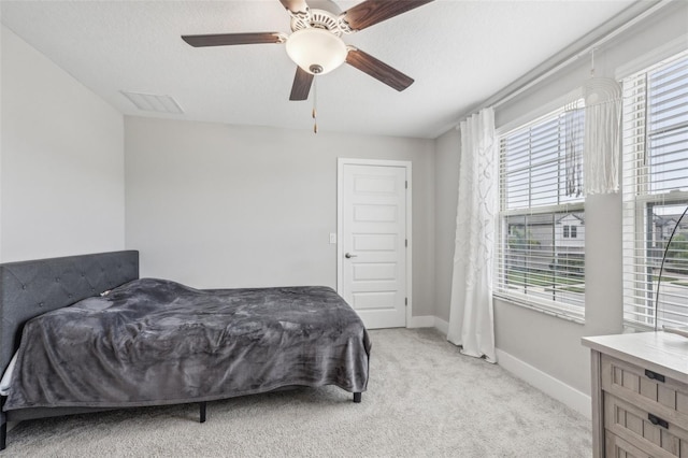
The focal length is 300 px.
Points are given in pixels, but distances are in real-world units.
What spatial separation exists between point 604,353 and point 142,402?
8.28 ft

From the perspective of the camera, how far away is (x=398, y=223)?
402 centimetres

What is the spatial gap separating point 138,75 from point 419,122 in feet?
9.00

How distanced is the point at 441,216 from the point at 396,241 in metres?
0.67

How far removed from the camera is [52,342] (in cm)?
181

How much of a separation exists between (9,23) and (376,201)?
3391 mm

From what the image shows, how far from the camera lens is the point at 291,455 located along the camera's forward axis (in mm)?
1713

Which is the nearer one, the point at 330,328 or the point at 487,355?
the point at 330,328

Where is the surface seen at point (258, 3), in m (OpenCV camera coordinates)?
(-0.48, -1.26, 1.71)

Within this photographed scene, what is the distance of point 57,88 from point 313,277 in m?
2.88

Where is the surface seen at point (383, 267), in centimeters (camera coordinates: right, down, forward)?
(51, 50, 399)

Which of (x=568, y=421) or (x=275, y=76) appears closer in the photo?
(x=568, y=421)

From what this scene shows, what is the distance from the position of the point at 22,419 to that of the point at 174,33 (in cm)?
257

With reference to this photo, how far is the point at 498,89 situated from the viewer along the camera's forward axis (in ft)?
8.89

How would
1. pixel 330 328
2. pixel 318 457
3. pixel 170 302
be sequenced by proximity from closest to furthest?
1. pixel 318 457
2. pixel 330 328
3. pixel 170 302

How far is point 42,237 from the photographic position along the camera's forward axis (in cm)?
221

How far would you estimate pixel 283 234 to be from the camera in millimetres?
3707

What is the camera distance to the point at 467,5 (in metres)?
1.71

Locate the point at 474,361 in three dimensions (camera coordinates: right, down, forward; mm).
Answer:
(1254, 1275, 2916)

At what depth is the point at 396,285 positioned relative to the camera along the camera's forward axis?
401 cm

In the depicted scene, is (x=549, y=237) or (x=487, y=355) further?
(x=487, y=355)

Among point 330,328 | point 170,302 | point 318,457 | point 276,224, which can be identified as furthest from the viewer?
point 276,224

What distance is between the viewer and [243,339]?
2055 mm
